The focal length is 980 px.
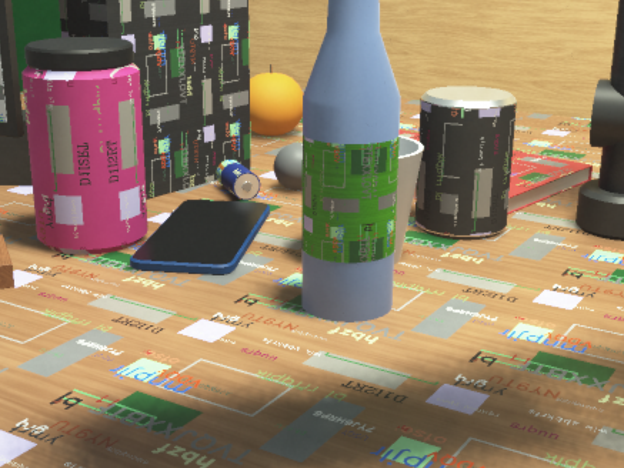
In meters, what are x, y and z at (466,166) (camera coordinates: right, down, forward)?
(0.118, -0.052, 0.758)

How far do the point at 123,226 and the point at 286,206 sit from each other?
17.4 centimetres

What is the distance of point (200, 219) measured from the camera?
80.1 cm

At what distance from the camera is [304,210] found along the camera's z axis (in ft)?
2.04

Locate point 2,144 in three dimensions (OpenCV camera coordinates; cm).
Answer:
(-28.7, -8.3, 91.1)

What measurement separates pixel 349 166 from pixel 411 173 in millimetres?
117

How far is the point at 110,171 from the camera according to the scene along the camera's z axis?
723 mm

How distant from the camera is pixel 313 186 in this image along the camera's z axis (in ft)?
1.99

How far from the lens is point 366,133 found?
0.59 metres

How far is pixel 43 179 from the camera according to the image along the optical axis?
72.6 centimetres

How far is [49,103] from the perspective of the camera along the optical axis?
2.302ft

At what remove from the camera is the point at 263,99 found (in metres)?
1.09

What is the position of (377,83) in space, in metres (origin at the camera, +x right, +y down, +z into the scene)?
(0.039, -0.089, 0.585)

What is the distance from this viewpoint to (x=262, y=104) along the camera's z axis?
1.09m
